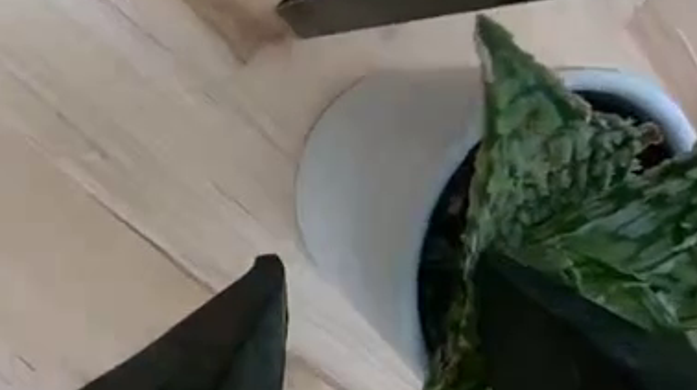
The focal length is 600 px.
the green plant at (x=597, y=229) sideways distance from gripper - Right by 4 cm
